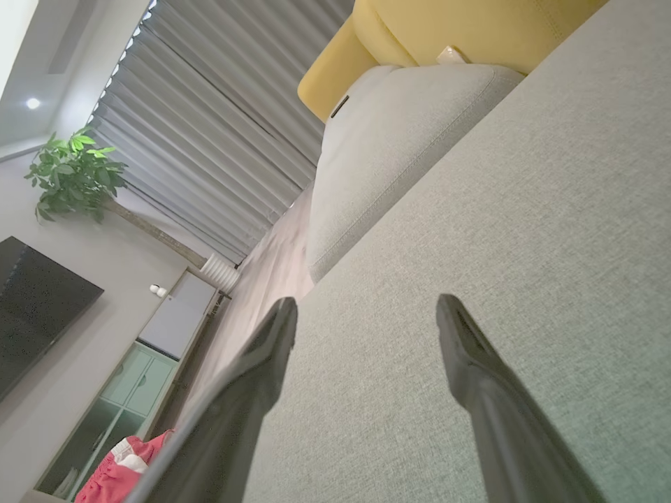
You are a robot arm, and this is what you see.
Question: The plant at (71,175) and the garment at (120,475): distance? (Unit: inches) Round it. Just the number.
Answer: 137

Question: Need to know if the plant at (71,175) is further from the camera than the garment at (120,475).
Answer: Yes

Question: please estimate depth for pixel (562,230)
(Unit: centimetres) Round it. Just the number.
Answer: 19

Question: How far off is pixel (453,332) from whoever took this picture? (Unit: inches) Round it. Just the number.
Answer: 3

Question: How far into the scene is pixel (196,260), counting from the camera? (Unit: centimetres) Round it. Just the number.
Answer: 368

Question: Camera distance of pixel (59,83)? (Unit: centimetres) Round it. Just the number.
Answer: 342

